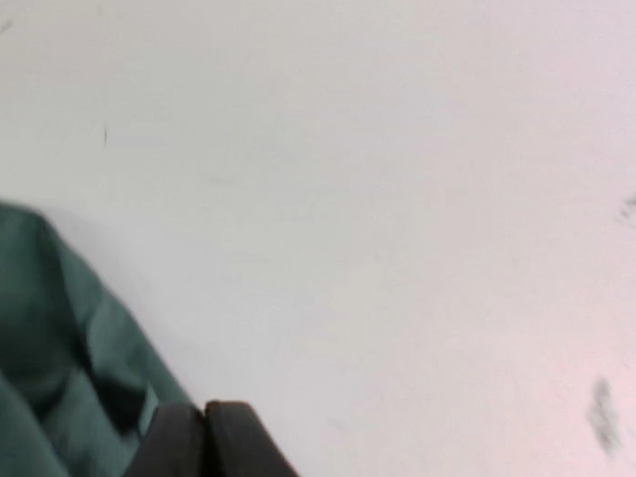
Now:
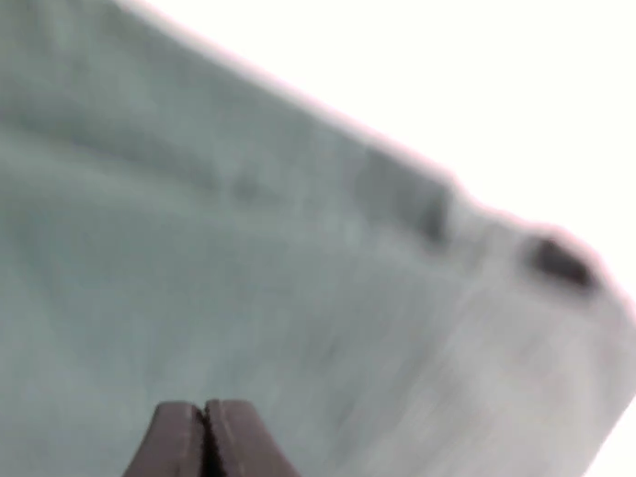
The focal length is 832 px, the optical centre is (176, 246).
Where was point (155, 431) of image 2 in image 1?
on the gripper
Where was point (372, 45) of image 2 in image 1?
out of view
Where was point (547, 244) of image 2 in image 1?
out of view
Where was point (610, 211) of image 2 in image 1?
out of view
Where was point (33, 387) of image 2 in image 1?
out of view
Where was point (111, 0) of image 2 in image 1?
out of view
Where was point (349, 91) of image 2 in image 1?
out of view
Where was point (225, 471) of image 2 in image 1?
on the gripper
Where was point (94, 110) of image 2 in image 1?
out of view
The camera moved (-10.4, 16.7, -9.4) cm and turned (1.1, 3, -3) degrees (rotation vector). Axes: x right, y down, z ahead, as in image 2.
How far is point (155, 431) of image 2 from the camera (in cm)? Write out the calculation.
In image 1: it moves with the camera, so can't triangulate
Estimated depth ≈ 10.4 cm
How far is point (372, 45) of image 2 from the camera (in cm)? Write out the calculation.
In image 1: out of view, so can't triangulate
Estimated depth ≈ 29.2 cm
